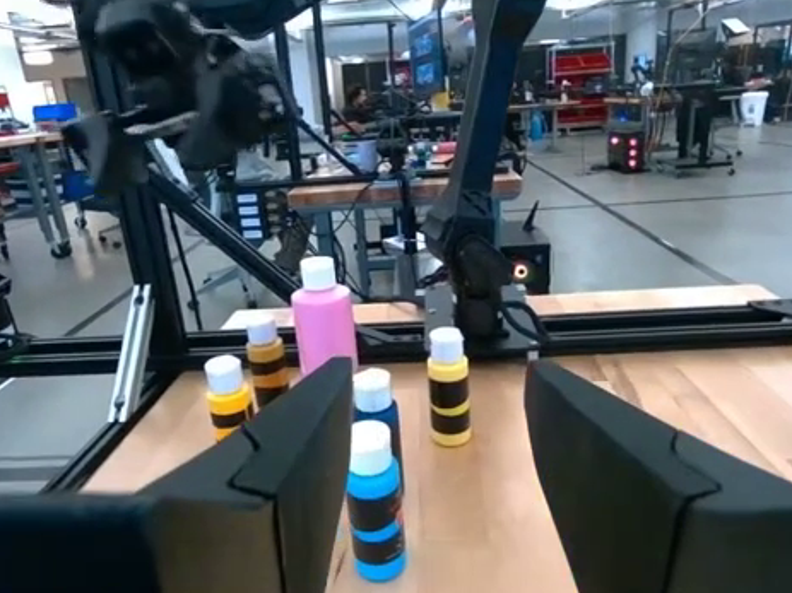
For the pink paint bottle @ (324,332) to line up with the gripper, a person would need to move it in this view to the right.
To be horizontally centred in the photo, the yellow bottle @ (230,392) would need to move right.
